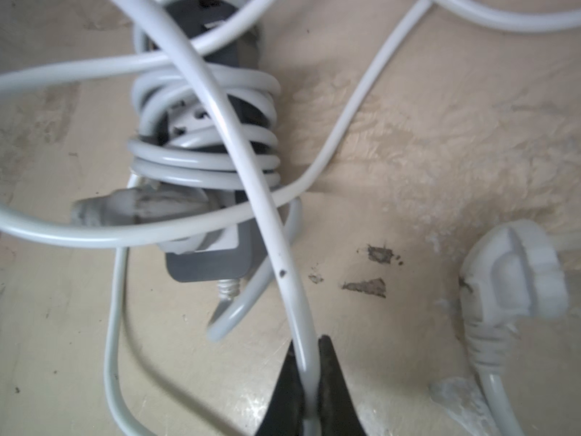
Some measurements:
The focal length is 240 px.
**Tell me the distance between the camera and pixel (x=223, y=389). A rough figure will do.**
16cm

**Is pixel (x=199, y=289) located more distant from the camera compared to pixel (x=28, y=196)? (yes/no)**
no

**Pixel (x=521, y=187) — depth? A rough figure will do.**
11cm

**Tell me the distance from the viewpoint to pixel (x=116, y=34). A rough figure will do.**
28cm

**Find the depth of pixel (x=110, y=167). A rough figure will do.**
24cm

